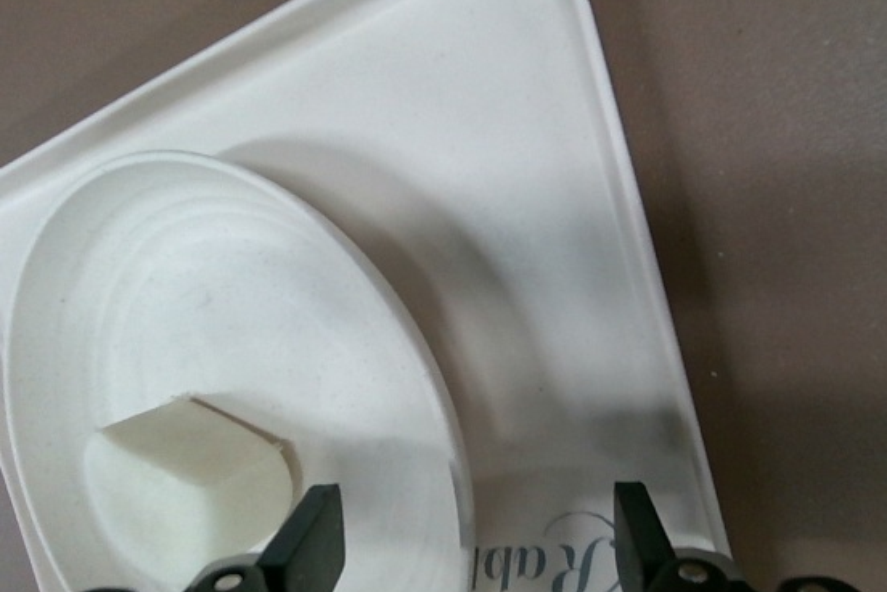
Q: How far from the camera would you say the plate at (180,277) is? Round it.
A: I'd say 22 centimetres.
Q: Gripper needs to face the plate. What's the shift across and up/down? Round it.
A: Jog 11 centimetres to the left and 5 centimetres up.
